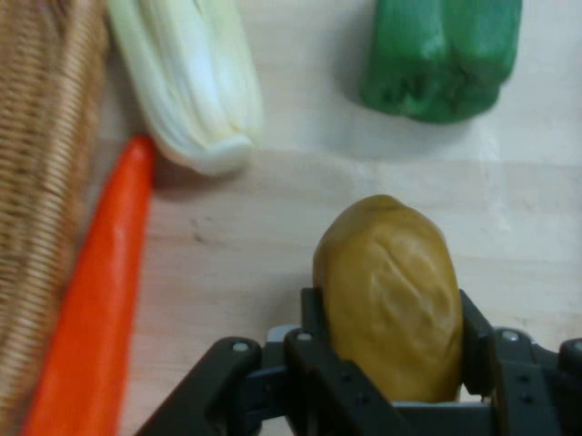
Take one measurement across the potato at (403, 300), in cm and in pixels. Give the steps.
Actual size ≈ 3.9 cm
Opposite edges: (327, 322), (458, 285)
Apparent size = √((458 − 327)² + (322 − 285)²) = 136 px
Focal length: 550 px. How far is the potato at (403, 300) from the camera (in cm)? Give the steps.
Distance = focal length × actual size ÷ apparent size = 550 × 3.9 ÷ 136 = 15.8 cm
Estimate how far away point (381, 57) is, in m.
0.24
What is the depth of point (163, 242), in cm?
27.0
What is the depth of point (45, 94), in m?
0.27
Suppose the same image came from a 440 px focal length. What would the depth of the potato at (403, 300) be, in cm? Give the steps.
Distance = focal length × actual size ÷ apparent size = 440 × 3.9 ÷ 136 = 12.6 cm
